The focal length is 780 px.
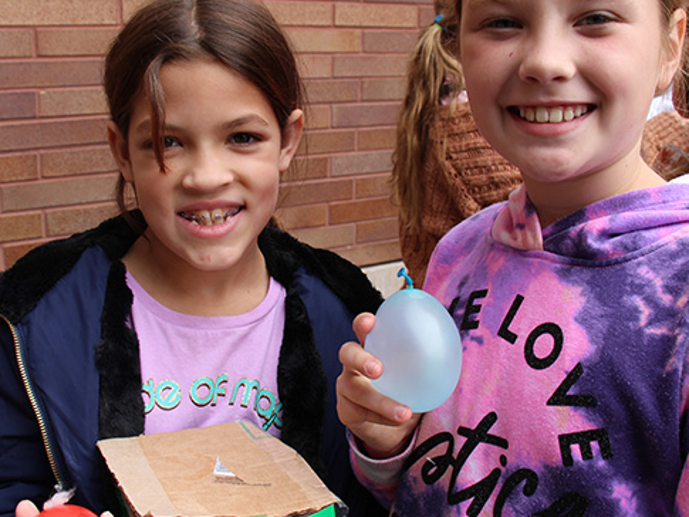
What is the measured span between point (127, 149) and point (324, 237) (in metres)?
2.38

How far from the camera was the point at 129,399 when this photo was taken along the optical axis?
155cm

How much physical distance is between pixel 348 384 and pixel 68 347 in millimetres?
630

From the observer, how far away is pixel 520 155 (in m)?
1.21

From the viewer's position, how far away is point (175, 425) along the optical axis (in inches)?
63.0

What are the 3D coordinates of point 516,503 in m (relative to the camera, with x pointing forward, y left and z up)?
(1.17, -0.26, -0.37)

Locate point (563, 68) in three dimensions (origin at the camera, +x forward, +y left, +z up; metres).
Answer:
(1.13, -0.31, 0.27)

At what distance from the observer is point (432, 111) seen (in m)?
2.79

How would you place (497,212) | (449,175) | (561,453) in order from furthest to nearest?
(449,175), (497,212), (561,453)

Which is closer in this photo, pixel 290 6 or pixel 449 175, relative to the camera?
pixel 449 175

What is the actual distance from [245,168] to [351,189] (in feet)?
8.31

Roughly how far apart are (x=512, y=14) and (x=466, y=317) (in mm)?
491

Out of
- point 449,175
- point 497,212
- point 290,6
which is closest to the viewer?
point 497,212

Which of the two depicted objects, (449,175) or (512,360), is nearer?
(512,360)

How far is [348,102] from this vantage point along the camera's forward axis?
404 cm

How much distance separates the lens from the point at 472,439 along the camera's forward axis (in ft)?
4.07

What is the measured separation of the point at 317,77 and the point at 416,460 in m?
2.85

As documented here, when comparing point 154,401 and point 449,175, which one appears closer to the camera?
point 154,401

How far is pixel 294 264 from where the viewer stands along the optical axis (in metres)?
1.88

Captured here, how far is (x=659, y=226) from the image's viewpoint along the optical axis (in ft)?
3.83

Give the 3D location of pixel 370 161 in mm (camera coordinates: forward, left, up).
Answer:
(4193, -137, 519)

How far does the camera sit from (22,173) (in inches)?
125

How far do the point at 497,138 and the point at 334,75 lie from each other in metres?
2.83
